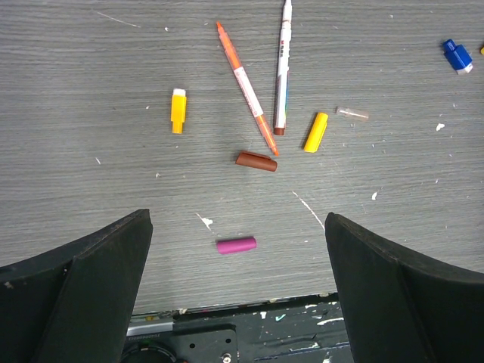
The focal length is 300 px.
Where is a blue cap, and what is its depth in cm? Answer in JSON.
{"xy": [456, 54], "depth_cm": 30.4}
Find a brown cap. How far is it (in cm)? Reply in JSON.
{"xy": [249, 159], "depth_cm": 29.3}
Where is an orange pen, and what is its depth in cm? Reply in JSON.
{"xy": [239, 72], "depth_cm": 27.8}
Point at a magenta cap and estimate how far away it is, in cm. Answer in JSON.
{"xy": [229, 246], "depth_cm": 30.9}
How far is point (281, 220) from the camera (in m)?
0.322
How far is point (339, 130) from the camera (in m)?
0.312
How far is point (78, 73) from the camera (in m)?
0.264
